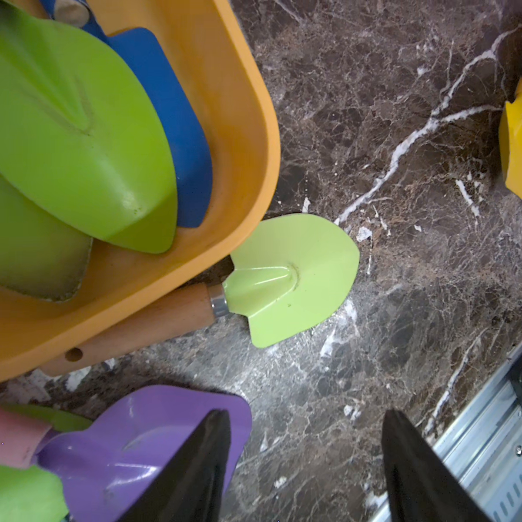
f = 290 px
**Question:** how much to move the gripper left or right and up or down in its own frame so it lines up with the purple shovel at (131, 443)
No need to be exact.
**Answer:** 9 cm left; 5 cm down

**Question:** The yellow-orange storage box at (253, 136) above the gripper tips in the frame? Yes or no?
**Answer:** yes

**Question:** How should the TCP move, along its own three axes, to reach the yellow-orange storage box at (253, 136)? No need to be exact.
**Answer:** 2 cm left; 7 cm up; 8 cm forward

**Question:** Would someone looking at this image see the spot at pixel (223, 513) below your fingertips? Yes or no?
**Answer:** yes

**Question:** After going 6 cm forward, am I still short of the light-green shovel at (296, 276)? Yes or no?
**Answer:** yes

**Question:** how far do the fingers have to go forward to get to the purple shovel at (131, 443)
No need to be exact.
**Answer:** 3 cm

